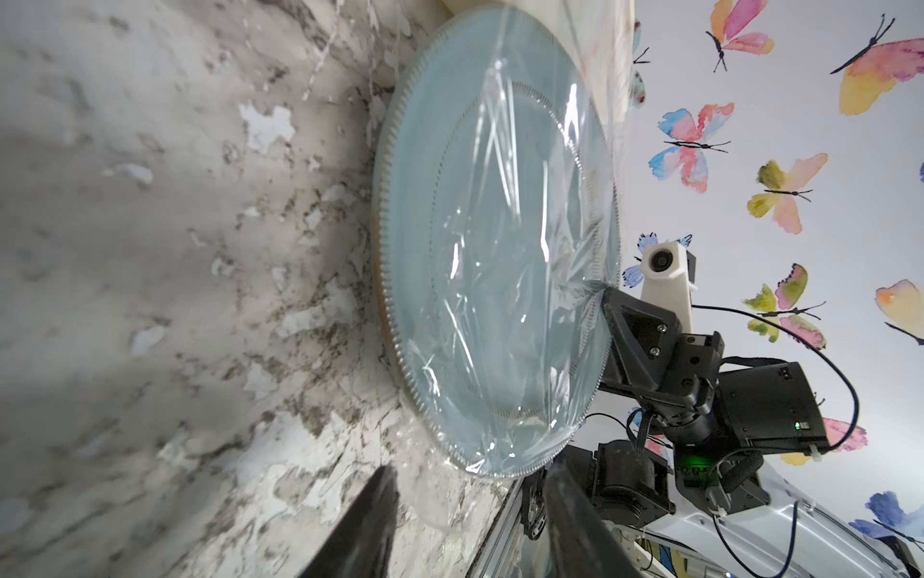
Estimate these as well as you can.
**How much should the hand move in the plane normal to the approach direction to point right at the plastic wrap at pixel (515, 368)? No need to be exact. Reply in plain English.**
It's 3 cm right and 3 cm down in the gripper's frame.

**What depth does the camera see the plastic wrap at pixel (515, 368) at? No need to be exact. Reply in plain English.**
Somewhere near 19 cm.

